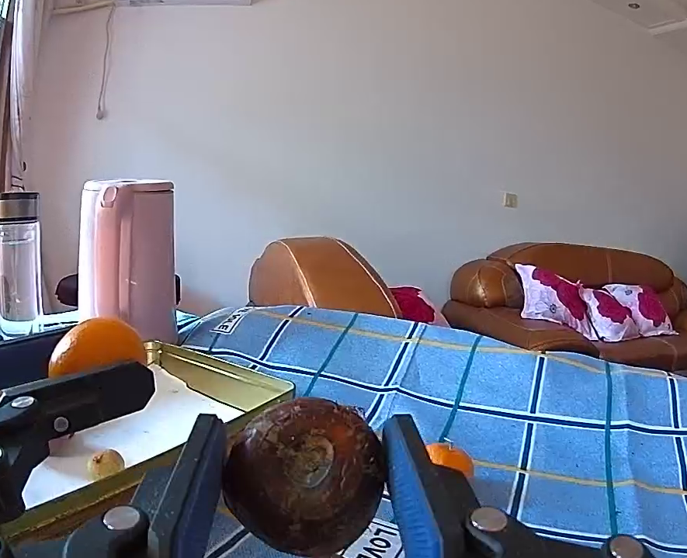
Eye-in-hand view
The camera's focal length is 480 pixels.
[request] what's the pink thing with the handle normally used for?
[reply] holding and pouring drinks or water
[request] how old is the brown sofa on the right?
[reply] Can't tell its age from a photo.
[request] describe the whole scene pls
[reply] A gripper is holding a dark brown, roundish object over a table covered with a blue checked cloth. On the left there's a gold-rimmed tray, an orange fruit, a pink jug and a clear bottle, and a small orange fruit sits on the cloth to the right. Brown leather-look sofas with pink and white cushions stand against a plain wall behind.
[request] Camera distance of pixel <154, 97>, in metres?
[reply] Depth: 2.37 meters.
